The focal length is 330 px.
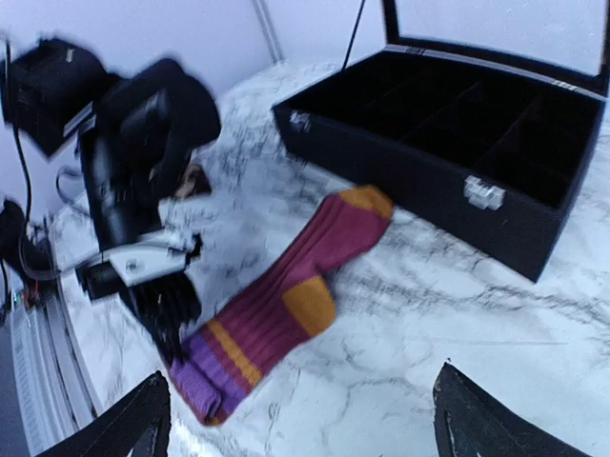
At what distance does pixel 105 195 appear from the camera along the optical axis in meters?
0.21

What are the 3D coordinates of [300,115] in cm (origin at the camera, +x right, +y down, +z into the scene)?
(0.4, -12.5, 35.7)

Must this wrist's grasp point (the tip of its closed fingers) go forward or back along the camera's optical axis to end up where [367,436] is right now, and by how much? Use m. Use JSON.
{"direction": "forward", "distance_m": 0.091}

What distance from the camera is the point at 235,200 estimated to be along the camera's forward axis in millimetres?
409

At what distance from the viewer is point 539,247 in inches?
7.69

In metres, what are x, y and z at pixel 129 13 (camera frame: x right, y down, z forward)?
(-0.374, -0.473, 0.558)

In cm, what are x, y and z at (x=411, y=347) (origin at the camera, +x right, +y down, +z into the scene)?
(8.4, 8.9, 22.1)

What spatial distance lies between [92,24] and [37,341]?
2.037 ft

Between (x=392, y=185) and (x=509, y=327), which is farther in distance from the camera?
(x=392, y=185)

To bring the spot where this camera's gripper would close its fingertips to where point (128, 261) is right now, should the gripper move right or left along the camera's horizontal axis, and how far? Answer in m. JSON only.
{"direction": "left", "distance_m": 0.094}

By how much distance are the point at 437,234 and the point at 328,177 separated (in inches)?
6.11

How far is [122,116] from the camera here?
19.1 centimetres

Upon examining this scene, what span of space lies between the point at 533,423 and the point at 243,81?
0.92 meters

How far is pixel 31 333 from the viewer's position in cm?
34.0

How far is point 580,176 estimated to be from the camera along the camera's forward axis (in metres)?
0.18

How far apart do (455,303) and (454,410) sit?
0.19m

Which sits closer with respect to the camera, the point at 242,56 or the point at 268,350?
the point at 268,350

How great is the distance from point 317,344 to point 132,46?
72.4cm

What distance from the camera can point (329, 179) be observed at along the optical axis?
15.18 inches

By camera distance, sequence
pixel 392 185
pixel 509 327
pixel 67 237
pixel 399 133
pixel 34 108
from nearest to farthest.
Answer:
pixel 34 108
pixel 509 327
pixel 392 185
pixel 399 133
pixel 67 237

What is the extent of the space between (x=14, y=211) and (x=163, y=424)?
1.618ft

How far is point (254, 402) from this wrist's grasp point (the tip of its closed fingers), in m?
0.16

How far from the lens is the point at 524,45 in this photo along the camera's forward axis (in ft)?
1.05

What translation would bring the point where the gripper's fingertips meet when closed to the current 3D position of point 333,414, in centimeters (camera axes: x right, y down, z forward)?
(2.4, 7.9, 10.9)

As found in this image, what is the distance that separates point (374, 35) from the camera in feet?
1.99

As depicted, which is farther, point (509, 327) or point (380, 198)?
point (380, 198)

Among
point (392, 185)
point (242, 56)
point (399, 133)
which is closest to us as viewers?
point (392, 185)
